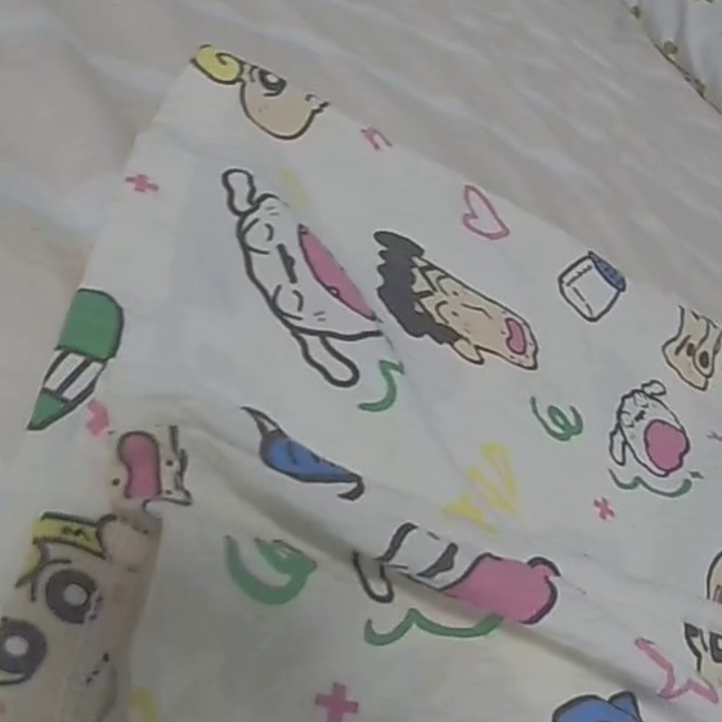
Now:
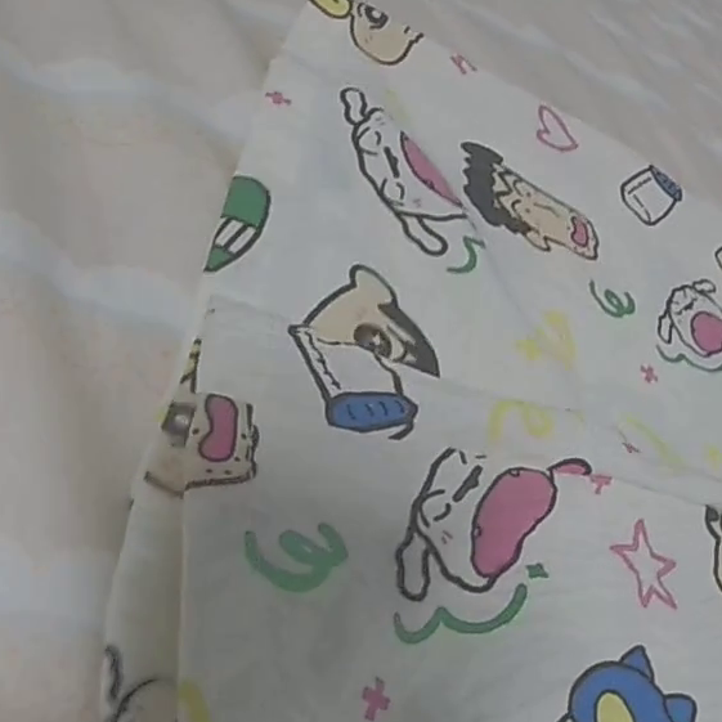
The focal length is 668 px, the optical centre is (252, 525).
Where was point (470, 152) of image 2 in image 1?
[385, 244]
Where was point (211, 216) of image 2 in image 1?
[44, 348]
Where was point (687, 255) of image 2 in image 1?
[634, 353]
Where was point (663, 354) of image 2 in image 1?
[617, 480]
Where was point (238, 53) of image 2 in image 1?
[100, 128]
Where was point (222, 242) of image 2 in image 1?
[54, 385]
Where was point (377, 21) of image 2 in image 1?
[273, 87]
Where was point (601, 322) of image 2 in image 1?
[546, 449]
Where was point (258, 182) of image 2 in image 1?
[109, 297]
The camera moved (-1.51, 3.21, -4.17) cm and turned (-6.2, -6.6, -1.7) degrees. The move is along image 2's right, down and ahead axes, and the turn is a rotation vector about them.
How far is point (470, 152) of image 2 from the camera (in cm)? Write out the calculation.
Match in image 1: (385, 244)
Lens distortion: too large to triangulate
Depth ≈ 21.9 cm
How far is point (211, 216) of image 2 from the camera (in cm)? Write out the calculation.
Match in image 1: (44, 348)
Lens distortion: too large to triangulate
Depth ≈ 17.1 cm
